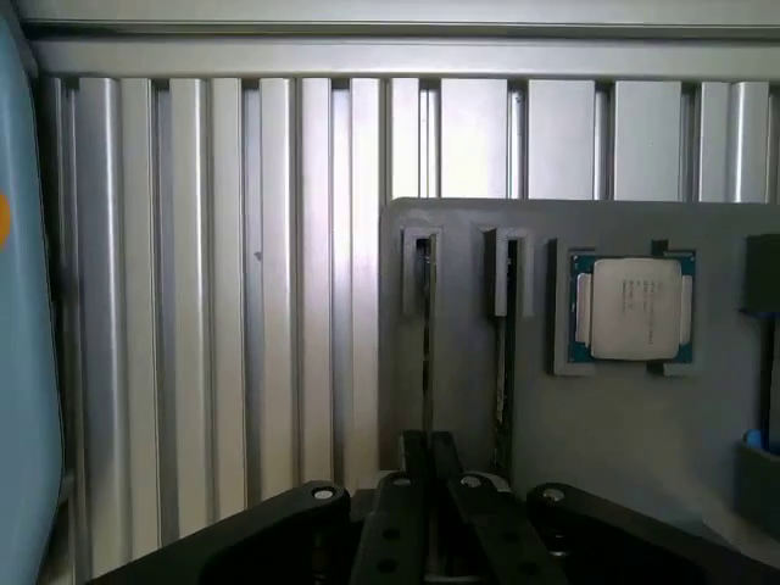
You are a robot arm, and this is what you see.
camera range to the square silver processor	7.8 inches.
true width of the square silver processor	1.5 inches.
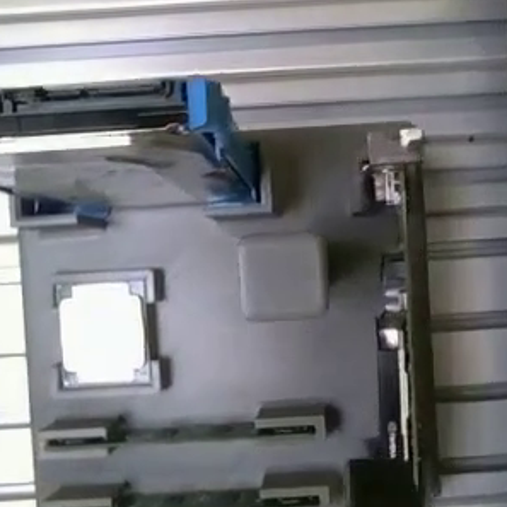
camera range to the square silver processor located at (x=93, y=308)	13.6 inches.
